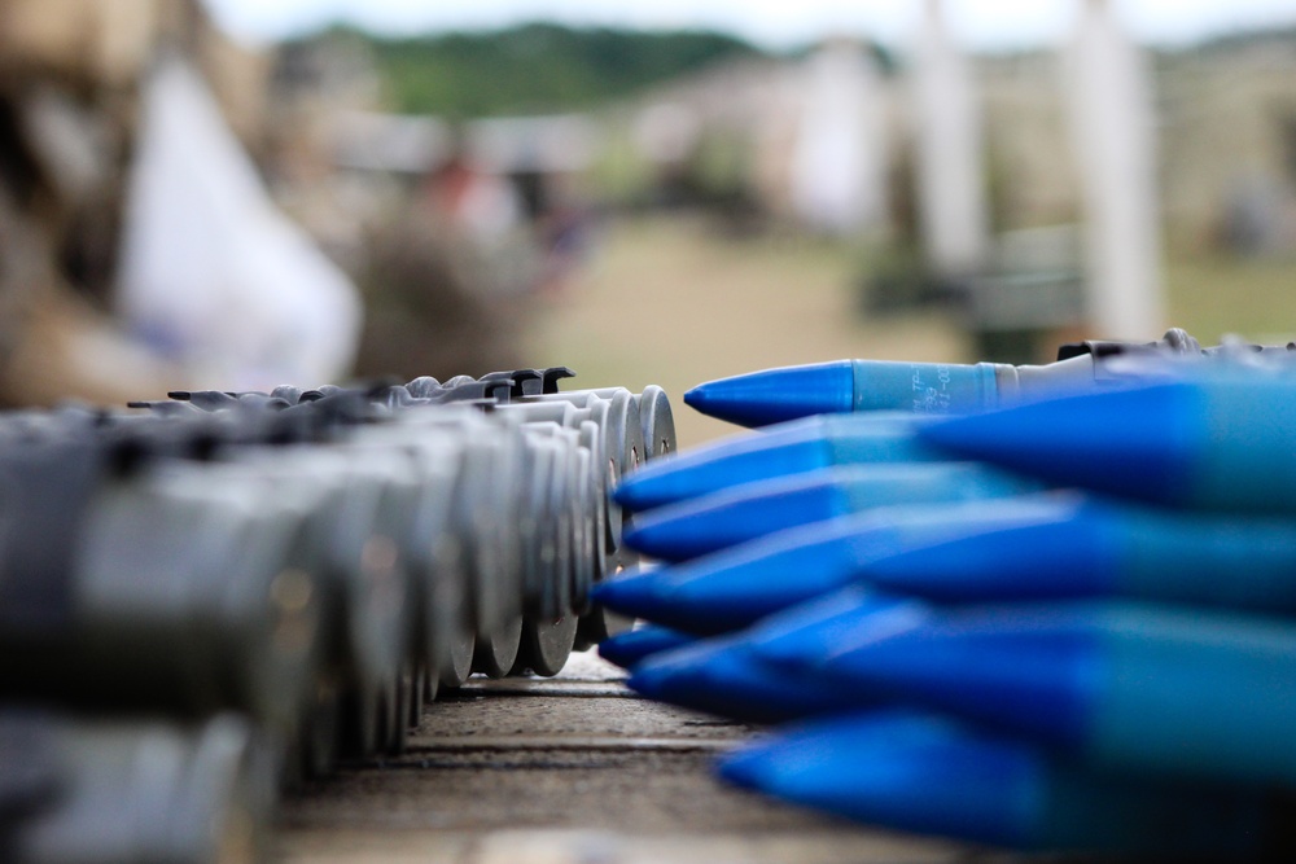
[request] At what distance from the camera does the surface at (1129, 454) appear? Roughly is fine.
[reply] 0.38 meters
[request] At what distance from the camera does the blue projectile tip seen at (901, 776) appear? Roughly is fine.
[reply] 0.39 meters
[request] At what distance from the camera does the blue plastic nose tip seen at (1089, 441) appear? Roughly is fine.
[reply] 0.38 meters
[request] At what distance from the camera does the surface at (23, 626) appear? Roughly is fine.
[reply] 0.37 meters
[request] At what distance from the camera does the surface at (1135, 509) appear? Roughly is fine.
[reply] 0.39 meters
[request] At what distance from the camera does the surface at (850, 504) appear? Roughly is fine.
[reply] 0.41 meters
